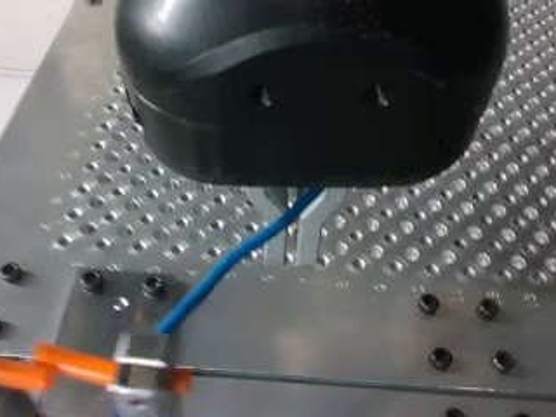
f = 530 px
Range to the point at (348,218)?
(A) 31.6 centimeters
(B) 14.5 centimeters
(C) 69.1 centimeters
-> (A)
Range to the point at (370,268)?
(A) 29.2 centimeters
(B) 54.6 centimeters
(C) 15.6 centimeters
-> (A)
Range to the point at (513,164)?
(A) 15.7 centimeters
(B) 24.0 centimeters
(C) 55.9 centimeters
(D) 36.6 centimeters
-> (D)
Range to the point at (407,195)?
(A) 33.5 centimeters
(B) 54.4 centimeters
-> (A)
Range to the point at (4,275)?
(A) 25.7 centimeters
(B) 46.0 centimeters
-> (A)
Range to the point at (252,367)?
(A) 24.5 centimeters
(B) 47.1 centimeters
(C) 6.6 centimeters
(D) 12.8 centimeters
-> (A)
